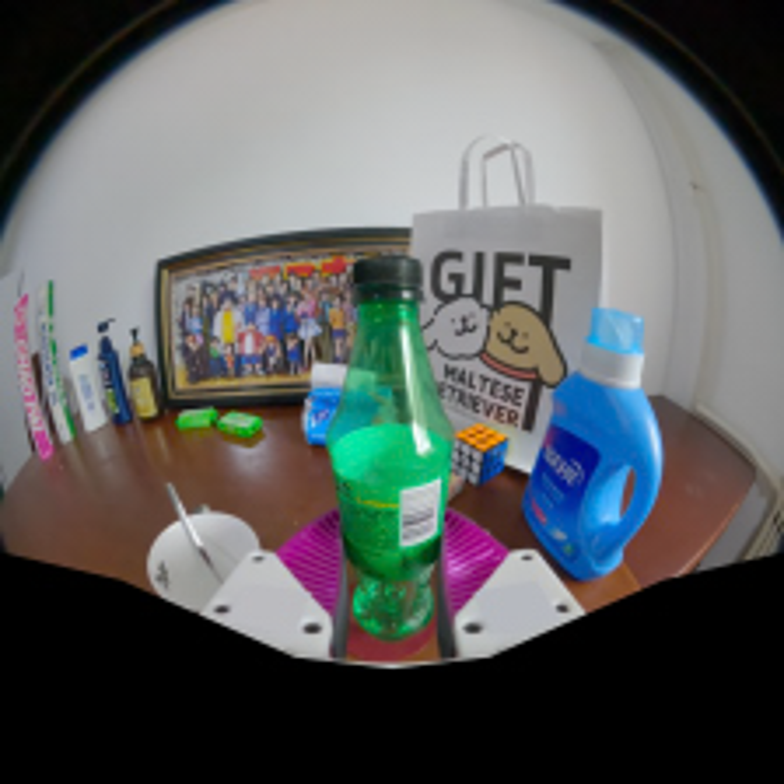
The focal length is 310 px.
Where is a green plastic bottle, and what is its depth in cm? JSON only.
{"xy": [390, 435], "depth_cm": 9.9}
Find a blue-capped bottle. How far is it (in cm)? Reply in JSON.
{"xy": [603, 428], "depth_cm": 19.8}
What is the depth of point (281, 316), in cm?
57.7
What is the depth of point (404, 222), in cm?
60.1
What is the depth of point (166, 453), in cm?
41.9
